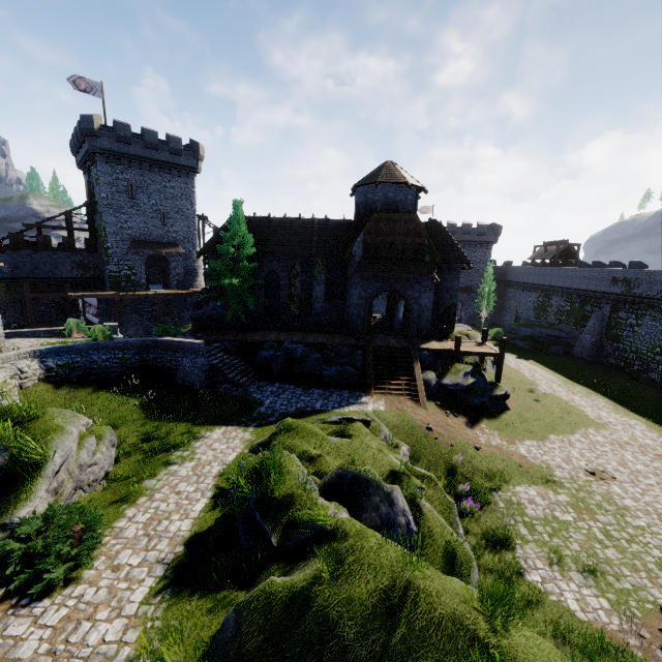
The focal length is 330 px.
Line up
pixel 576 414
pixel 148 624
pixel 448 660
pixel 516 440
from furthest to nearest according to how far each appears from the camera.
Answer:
pixel 576 414 > pixel 516 440 > pixel 148 624 > pixel 448 660

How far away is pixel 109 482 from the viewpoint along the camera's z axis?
438 inches

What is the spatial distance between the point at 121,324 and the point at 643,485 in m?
44.0

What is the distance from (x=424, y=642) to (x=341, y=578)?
1.60 meters

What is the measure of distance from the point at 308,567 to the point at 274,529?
136 centimetres

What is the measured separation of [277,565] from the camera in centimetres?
712

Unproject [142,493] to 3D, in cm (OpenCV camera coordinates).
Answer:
(-580, 501, 1017)

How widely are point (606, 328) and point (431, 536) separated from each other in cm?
3891

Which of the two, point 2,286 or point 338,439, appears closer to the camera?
point 338,439

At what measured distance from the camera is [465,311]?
195 ft

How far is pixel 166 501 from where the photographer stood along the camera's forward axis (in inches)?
389

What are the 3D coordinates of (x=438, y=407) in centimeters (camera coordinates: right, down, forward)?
(630, 447, 1947)

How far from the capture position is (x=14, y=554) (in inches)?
271

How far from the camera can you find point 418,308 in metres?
24.7

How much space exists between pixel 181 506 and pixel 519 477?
14584 mm

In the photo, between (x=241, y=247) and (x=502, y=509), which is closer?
(x=502, y=509)

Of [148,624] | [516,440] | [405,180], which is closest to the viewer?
[148,624]

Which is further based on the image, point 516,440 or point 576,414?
point 576,414

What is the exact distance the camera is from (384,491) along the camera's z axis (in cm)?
977

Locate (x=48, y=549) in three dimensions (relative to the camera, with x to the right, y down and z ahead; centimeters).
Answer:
(-630, 487, 737)

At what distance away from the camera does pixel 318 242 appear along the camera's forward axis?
89.4 ft

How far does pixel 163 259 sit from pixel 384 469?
1507 inches

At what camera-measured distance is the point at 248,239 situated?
79.4 ft
